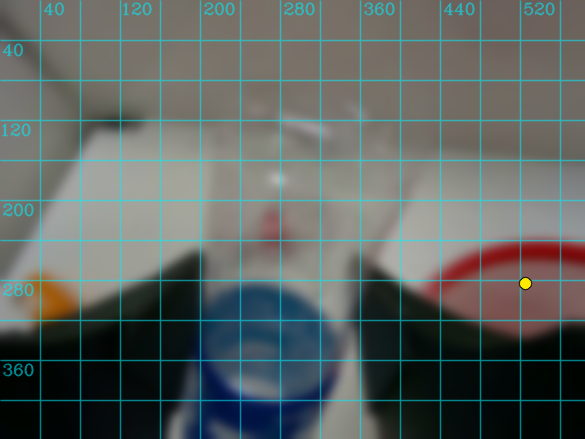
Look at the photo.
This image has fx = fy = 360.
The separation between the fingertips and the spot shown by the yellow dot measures 11.9 inches.
